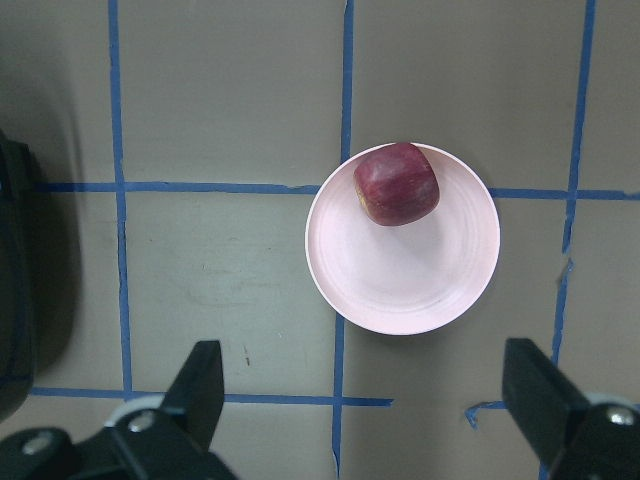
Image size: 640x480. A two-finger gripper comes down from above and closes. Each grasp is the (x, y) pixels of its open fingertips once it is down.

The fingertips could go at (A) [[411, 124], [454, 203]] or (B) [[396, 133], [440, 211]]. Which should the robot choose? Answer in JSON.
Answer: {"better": "B", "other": "slips"}

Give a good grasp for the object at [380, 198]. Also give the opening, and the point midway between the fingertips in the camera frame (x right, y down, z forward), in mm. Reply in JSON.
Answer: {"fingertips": [[351, 203], [439, 167]], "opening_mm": 90, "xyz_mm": [64, -50, 445]}

